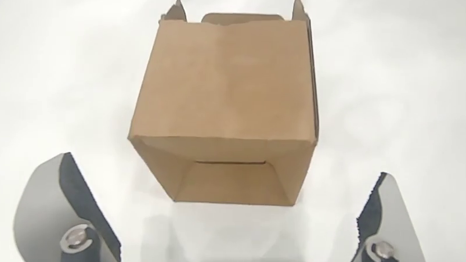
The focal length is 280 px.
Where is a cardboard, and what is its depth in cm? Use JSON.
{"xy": [224, 125], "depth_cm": 11.3}
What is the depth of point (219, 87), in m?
0.125
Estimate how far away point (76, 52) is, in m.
0.272
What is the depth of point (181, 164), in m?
0.142
